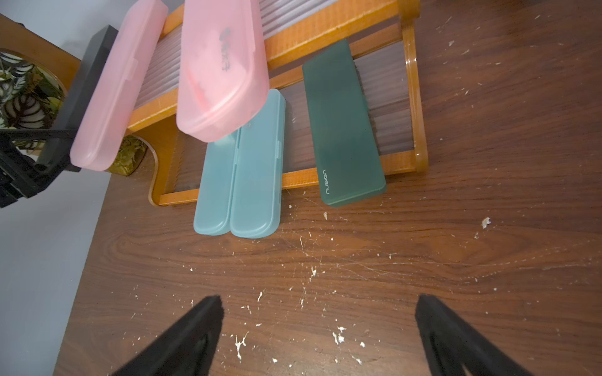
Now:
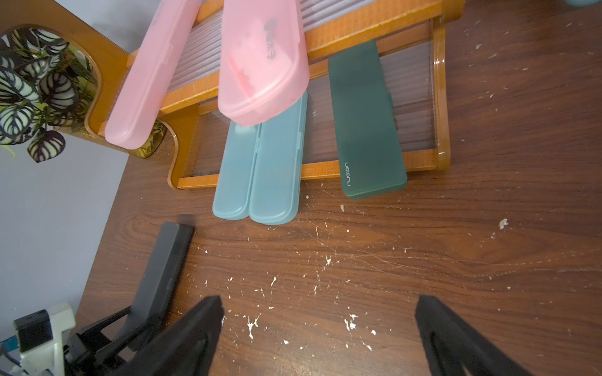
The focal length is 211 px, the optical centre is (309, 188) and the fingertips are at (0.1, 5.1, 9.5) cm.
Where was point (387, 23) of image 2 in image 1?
[344, 26]
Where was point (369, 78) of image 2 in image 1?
[343, 82]
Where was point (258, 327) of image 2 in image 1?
[246, 346]
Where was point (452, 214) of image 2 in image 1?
[434, 216]
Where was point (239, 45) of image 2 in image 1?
[196, 58]
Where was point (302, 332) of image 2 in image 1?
[290, 349]
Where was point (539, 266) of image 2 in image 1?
[524, 264]
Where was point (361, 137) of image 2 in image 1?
[338, 143]
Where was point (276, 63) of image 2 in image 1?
[230, 74]
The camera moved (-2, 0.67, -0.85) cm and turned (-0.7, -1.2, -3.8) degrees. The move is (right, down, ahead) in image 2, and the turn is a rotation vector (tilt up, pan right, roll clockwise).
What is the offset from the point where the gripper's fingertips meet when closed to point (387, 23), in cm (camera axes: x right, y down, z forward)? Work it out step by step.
In image 1: (344, 26)
Lens distortion: small
Corrected for the turn = (344, 26) rotated by (0.7, 1.2, 3.8) degrees = (360, 24)
Parallax in x = 360 - 387 = -27 px
Pixels from centre = 360 - 309 = 51 px
Depth = (focal length · move right - pixels from centre · move ahead) / parallax = (211 · (-2) - 51 · (-0.85)) / (-27) = (-422 - (-43.35)) / (-27) = -378.65 / (-27) = 14.0 cm
Right of the camera ≈ 5.2 cm
Down from the camera ≈ -10.3 cm
From the fingertips = (right, down, depth) - fingertips = (5.2, -10.3, 14.0) - (0.1, 5.1, 9.5) = (5.1, -15.4, 4.5) cm
Is that point where the fingertips would close? no
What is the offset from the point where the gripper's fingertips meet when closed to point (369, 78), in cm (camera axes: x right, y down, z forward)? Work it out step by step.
In image 1: (343, 82)
Lens distortion: small
Corrected for the turn = (343, 82) rotated by (0.7, 1.2, 3.8) degrees = (355, 81)
Parallax in x = 355 - 369 = -14 px
Pixels from centre = 355 - 309 = 46 px
Depth = (focal length · move right - pixels from centre · move ahead) / parallax = (211 · (-2) - 46 · (-0.85)) / (-14) = (-422 - (-39.1)) / (-14) = -382.9 / (-14) = 27.3 cm
Right of the camera ≈ 7.8 cm
Down from the camera ≈ -13.4 cm
From the fingertips = (right, down, depth) - fingertips = (7.8, -13.4, 27.3) - (0.1, 5.1, 9.5) = (7.7, -18.5, 17.8) cm
Is that point where the fingertips would close? no
